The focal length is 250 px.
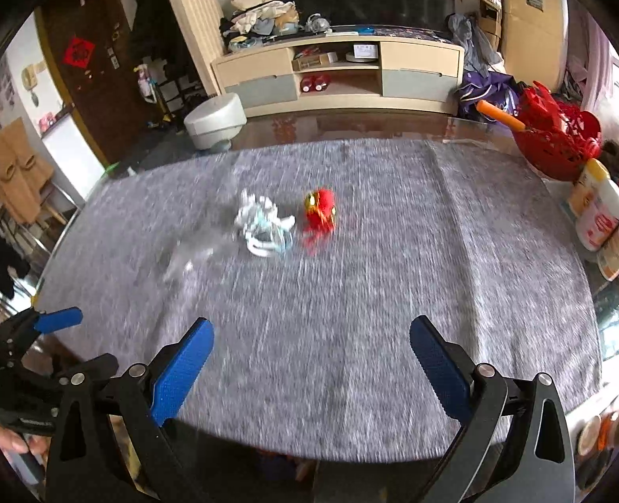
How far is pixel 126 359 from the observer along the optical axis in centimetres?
20.0

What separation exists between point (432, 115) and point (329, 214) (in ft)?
4.458

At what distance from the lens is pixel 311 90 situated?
129.4 cm

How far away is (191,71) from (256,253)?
6.314ft

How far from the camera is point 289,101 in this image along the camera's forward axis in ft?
4.261

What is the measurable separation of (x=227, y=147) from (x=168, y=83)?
1886 mm

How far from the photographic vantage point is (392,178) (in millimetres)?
290

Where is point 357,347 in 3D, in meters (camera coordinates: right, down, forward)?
(0.038, 0.077, 0.184)

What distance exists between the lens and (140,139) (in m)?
1.792

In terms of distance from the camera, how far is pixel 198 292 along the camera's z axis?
0.239 metres

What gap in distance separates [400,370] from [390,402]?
0.027m

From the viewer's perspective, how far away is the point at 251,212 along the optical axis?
0.256 metres

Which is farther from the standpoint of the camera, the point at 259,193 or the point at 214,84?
the point at 214,84

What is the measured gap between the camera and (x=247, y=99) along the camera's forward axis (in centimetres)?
128.9

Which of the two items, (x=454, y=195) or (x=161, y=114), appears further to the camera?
(x=161, y=114)

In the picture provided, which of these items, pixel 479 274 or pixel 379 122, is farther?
pixel 379 122

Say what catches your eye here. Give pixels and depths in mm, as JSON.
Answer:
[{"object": "table", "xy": [350, 309], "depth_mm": 204}]

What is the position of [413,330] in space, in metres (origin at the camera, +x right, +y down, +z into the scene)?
(0.047, 0.036, 0.101)
